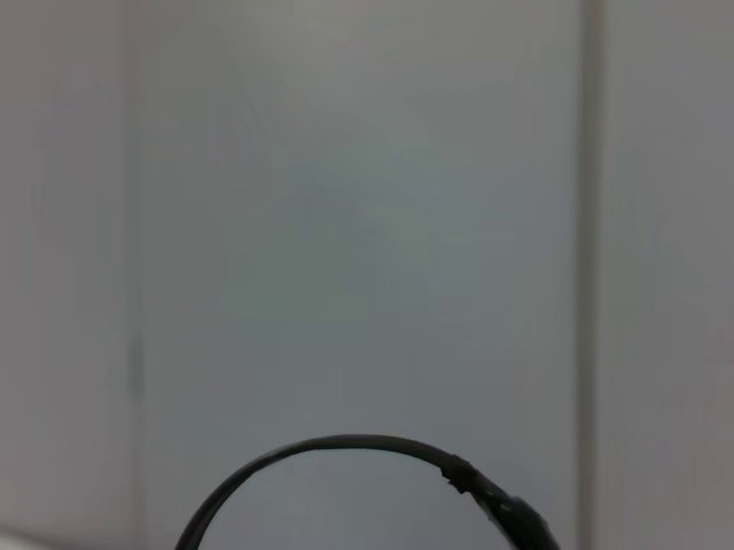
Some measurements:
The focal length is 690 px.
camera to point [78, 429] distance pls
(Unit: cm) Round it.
62 cm
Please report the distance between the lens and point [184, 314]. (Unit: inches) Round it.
22 in
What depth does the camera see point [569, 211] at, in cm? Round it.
40 cm
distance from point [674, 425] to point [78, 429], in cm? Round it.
49 cm
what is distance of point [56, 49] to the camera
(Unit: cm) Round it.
61 cm
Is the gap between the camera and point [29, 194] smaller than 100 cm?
Yes
